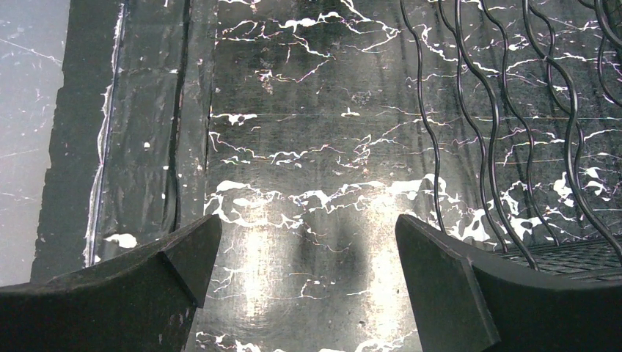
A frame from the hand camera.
Who is nearer to the camera, the surface at 110,255 or the surface at 204,254?
Answer: Pretty sure it's the surface at 204,254.
Length of the straight line joining the surface at 110,255 and the surface at 204,254?
Answer: I'd say 9 in.
In the actual world, the surface at 338,154 is how far from the surface at 241,114?
Answer: Approximately 4 in.
the depth at the surface at 551,153?
Answer: Looks like 11 in.
